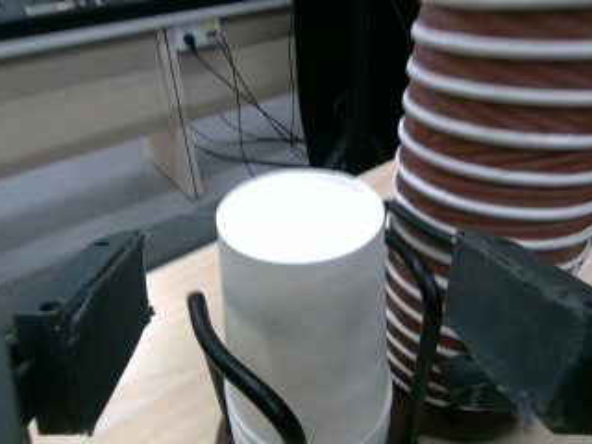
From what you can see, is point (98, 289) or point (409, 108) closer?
point (98, 289)

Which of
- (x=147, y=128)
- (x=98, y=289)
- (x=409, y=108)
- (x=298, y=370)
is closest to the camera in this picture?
(x=98, y=289)

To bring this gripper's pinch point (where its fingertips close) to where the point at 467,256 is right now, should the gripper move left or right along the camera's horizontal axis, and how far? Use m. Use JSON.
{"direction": "right", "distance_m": 0.038}

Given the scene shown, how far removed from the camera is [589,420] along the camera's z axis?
7.1 centimetres

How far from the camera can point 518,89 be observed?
0.450 feet

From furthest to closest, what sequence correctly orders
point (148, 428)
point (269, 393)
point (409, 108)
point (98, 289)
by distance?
point (148, 428), point (409, 108), point (269, 393), point (98, 289)

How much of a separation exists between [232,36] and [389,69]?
0.578m

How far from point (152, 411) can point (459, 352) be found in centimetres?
18.1

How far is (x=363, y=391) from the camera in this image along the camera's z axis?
152 millimetres

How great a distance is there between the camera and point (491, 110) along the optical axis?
14.4 centimetres

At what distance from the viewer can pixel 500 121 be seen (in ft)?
0.473

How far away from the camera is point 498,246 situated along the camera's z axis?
9.1cm

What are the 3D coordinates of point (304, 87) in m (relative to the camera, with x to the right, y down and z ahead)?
(0.024, -0.439, 1.322)

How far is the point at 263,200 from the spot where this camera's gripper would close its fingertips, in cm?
3.3

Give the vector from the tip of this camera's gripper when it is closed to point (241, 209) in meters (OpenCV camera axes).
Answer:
(-0.019, -0.012, 0.022)

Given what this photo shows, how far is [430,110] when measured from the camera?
0.160 meters

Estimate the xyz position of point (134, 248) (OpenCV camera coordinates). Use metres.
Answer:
(-0.038, 0.006, 0.090)

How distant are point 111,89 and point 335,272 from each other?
1363 mm

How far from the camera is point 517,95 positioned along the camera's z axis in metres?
0.138

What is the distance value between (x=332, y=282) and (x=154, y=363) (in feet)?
0.652

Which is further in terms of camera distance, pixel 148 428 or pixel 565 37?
pixel 148 428

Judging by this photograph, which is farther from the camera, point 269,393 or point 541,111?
point 541,111

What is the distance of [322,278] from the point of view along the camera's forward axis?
12.1 centimetres

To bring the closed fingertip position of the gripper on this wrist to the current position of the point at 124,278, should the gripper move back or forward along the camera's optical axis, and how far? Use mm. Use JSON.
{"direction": "back", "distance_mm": 30}

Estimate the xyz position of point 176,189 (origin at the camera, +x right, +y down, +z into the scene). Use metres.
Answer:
(-0.516, -0.139, 1.696)

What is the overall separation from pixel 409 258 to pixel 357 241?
0.121 ft

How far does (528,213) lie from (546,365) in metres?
0.098
